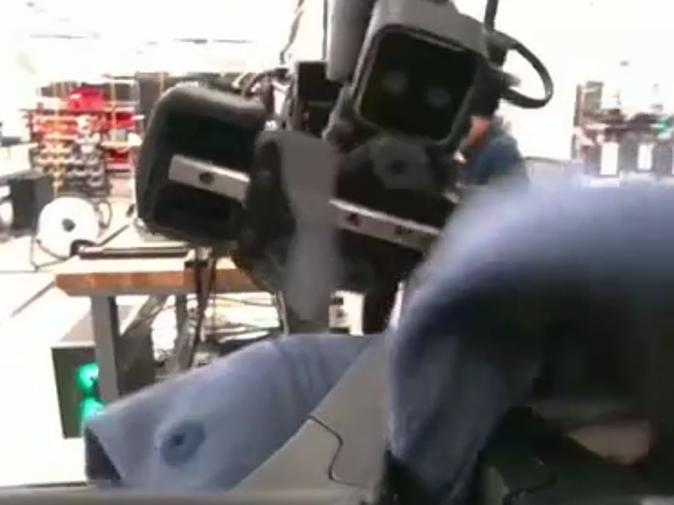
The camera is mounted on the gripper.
Q1. please estimate depth for the surface at (564,453)
Answer in a sentence.
A1. From the viewpoint of this photo, the surface at (564,453) is 0.06 metres away.

Q2. How far from the camera would you say the surface at (366,275) is? Answer in a sentence.
A2. From where the picture was taken, the surface at (366,275) is about 0.25 metres away.

Q3. What's the depth of the surface at (504,444) in this frame? Answer in a sentence.
A3. The range from the camera to the surface at (504,444) is 0.07 metres.

Q4. How far is the surface at (564,453) away from the surface at (20,213)? Answer in a sentence.
A4. The vector from the surface at (564,453) to the surface at (20,213) has a length of 5.83 metres.

Q5. Between the surface at (449,64) and the surface at (20,213), which is at greater depth? Answer in a sentence.
A5. For the surface at (449,64) versus the surface at (20,213), the deeper object is the surface at (20,213).

